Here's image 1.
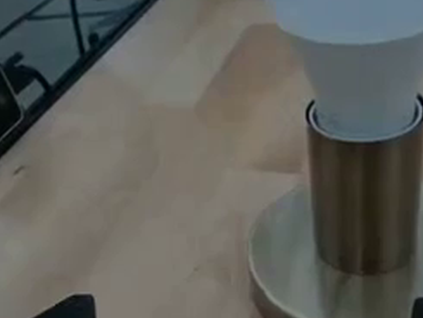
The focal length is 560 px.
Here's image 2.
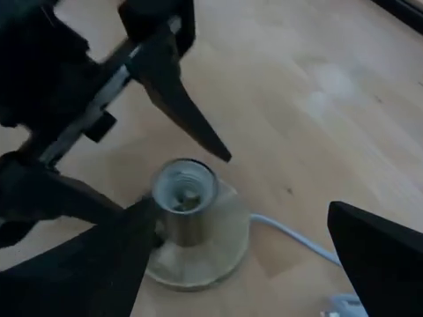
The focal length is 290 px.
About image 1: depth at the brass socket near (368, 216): 20.0 cm
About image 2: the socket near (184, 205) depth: 17.8 cm
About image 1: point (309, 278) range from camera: 22.1 cm
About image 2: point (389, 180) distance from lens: 27.0 cm
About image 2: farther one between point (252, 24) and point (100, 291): Point (252, 24)
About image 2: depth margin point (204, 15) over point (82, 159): 14.6 cm
